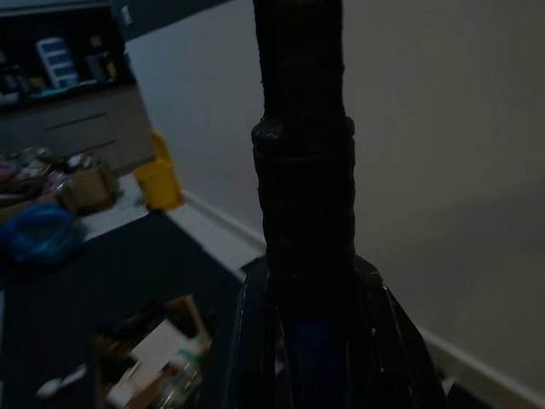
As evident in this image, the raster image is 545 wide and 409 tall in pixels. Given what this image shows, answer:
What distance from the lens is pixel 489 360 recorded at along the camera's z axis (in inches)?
32.63

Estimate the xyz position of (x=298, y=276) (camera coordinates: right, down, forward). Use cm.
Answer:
(0.5, 1.6, 7.7)

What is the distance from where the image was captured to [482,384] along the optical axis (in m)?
0.855

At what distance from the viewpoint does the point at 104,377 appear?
3.115ft

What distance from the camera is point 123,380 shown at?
0.943 m

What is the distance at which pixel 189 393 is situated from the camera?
88.0cm

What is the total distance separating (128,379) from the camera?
941 mm

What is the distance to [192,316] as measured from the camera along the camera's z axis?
3.630ft

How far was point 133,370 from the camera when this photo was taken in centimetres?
94.8

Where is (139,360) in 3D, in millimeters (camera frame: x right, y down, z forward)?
(-382, 441, 961)

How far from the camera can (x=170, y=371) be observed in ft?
3.159

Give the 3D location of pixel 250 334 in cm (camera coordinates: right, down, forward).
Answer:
(-0.5, 2.5, 6.7)
